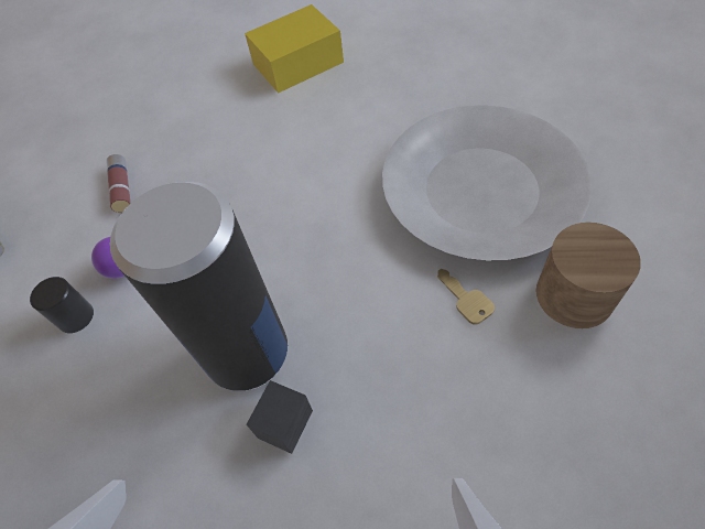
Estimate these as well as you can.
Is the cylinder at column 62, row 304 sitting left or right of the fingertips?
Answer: Left
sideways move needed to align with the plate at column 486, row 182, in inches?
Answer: 4.6 in to the right
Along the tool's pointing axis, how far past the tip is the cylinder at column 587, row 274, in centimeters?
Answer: Approx. 14.2 cm
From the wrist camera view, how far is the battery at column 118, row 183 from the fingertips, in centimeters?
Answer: Approx. 31.8 cm
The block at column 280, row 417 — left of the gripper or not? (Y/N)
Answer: Y
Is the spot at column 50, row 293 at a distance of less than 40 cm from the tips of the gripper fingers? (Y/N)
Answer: Y
